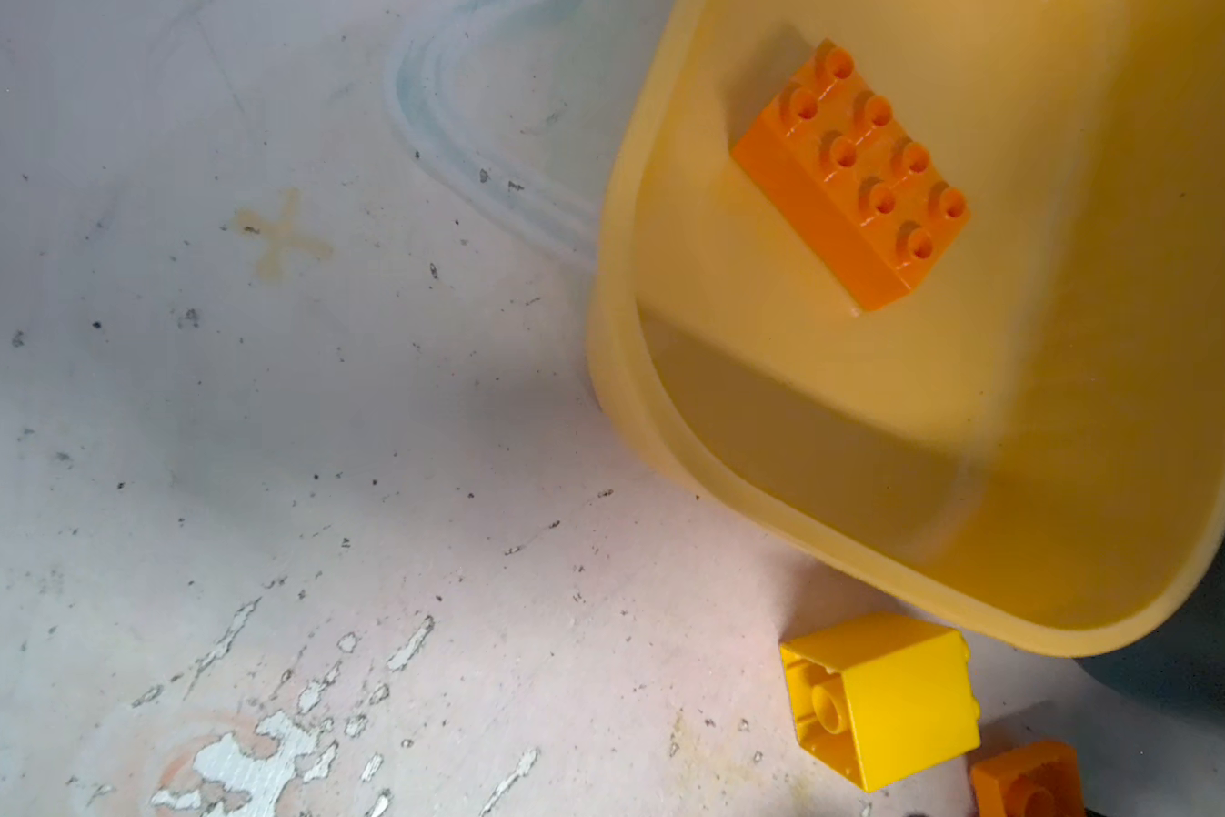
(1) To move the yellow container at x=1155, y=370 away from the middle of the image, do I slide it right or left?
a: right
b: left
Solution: a
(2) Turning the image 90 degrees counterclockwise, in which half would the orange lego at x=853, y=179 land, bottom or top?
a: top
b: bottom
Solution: a
